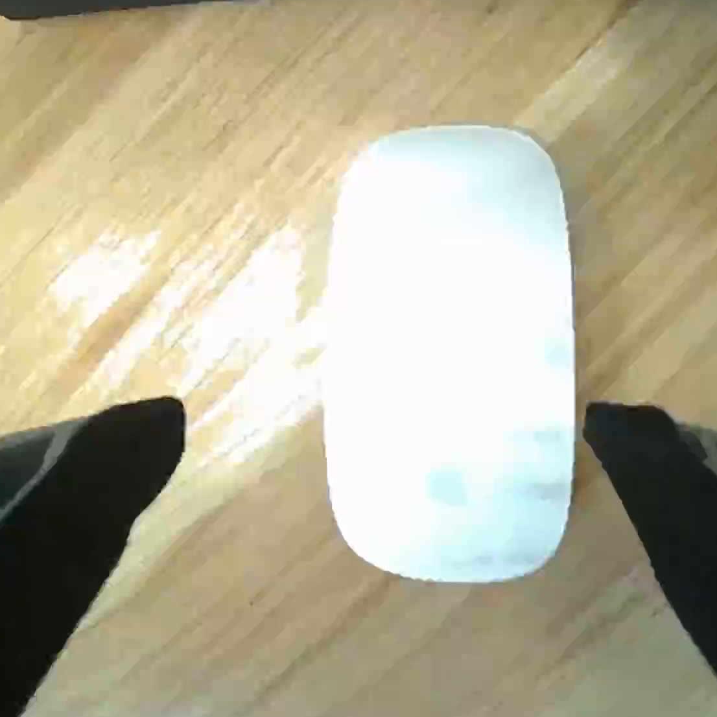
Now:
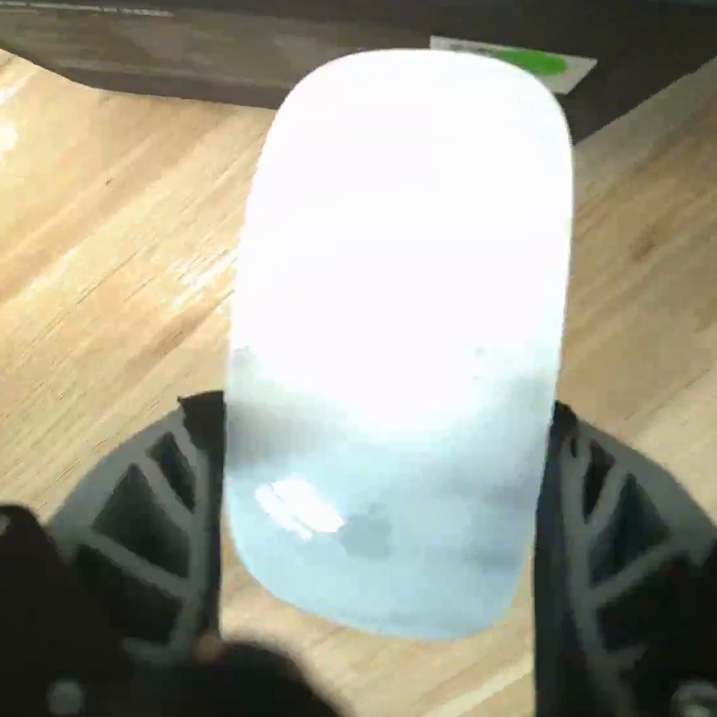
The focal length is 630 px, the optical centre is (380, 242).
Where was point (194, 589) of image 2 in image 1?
on the gripper
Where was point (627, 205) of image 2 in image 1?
out of view
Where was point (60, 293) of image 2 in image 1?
out of view
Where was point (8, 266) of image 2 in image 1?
out of view
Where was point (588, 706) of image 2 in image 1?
on the gripper
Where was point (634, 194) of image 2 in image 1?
out of view
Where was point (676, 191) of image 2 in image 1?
out of view
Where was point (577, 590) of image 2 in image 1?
on the gripper
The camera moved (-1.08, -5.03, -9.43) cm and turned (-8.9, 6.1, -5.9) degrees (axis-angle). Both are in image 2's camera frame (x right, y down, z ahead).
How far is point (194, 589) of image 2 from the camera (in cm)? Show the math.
Same point in image 1: it moves with the camera, so can't triangulate
Depth by eye ≈ 7.2 cm
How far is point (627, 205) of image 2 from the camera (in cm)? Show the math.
Same point in image 1: out of view, so can't triangulate
Depth by eye ≈ 25.4 cm
